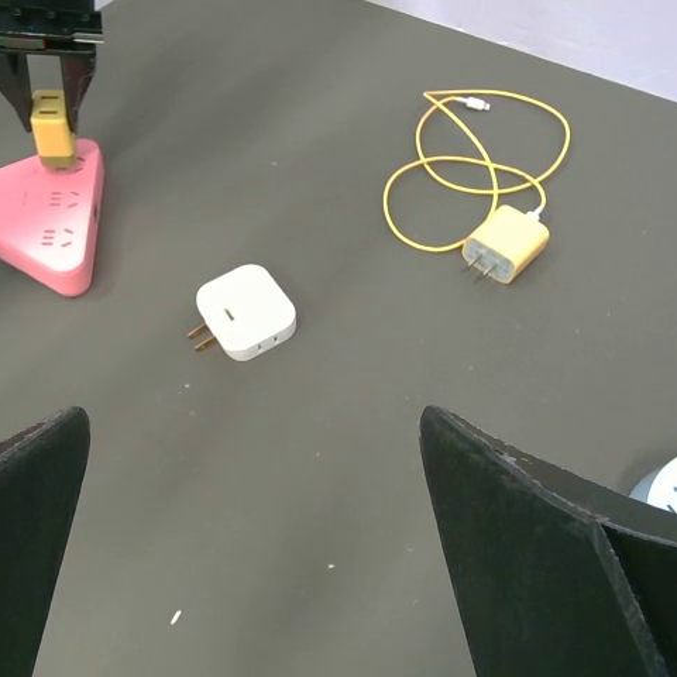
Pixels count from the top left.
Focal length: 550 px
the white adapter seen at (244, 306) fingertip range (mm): 245
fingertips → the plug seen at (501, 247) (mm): 302
